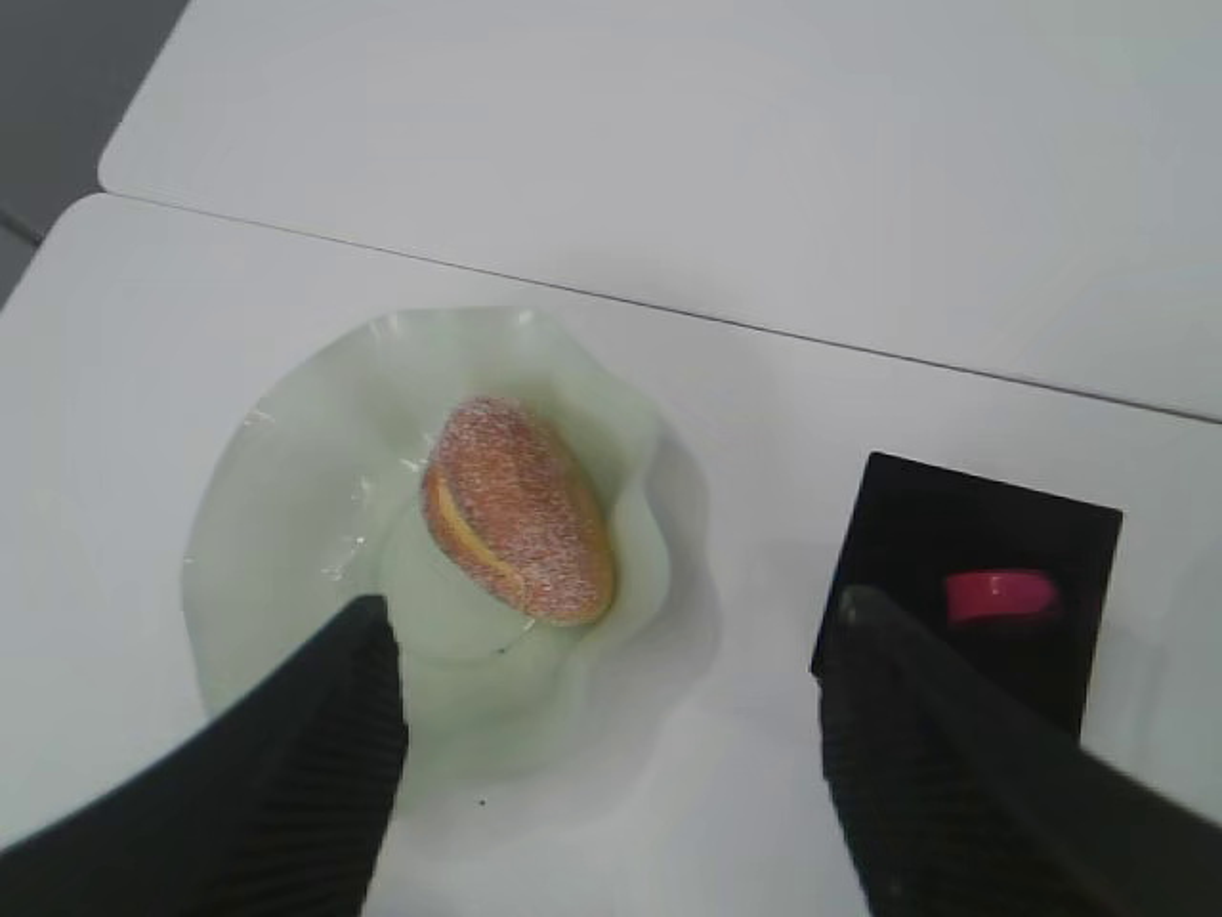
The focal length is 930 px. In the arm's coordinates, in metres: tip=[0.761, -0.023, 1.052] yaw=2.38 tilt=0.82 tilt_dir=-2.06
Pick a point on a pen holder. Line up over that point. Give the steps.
Pen holder: at (974, 575)
Going straight down, the gripper lands at: (789, 719)
Gap right in the picture: about 0.064 m
Gap up in the picture: about 0.034 m
Picture right, in the arm's axes = (cos(yaw), sin(yaw)) = (cos(2.38), sin(2.38)) = (-0.724, 0.690)
Picture up, in the arm's axes = (-sin(yaw), cos(yaw)) = (-0.690, -0.724)
Move = gap right * picture right + gap up * picture up = 0.064 * (-0.724, 0.690) + 0.034 * (-0.690, -0.724) = (-0.070, 0.020) m
Target = tip + move = (0.761, -0.023) + (-0.070, 0.020) = (0.691, -0.003) m
Length of the move = sqrt((-0.070)^2 + 0.020^2) = 0.073 m
Lined up to begin with (within 0.02 m)? 0.073 >= 0.02, so no
